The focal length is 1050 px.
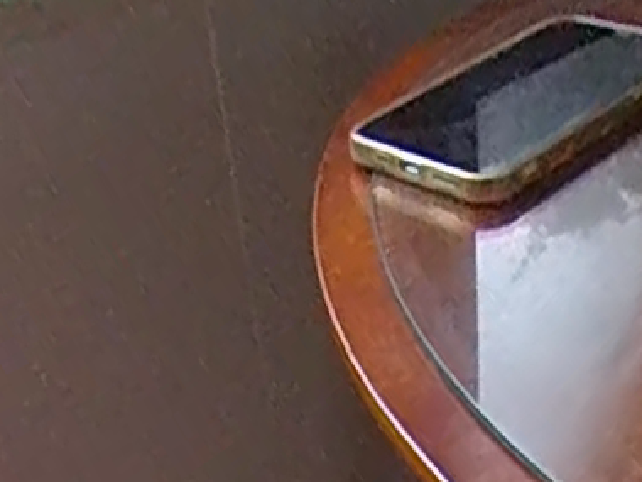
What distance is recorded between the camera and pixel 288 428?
0.732m

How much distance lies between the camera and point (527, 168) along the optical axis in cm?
37.7

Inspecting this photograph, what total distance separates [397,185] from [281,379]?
0.331 m

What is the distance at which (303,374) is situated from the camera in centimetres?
71.4

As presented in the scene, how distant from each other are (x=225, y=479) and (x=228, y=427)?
4.2 cm

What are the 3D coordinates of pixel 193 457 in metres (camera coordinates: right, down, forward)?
(-0.086, 0.145, 0.700)

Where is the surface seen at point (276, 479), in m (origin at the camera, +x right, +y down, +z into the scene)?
(-0.032, 0.171, 0.748)

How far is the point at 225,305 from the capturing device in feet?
2.148

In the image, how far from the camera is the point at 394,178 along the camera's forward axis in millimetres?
404

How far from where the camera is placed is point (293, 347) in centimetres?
70.1

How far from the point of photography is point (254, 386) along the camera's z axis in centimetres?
70.0

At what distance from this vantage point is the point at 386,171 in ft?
1.323

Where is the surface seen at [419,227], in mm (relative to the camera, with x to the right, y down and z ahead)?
(34, -4, 360)

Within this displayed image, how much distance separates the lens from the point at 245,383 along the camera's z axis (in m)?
0.695

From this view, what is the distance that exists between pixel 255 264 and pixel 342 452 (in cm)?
18.8
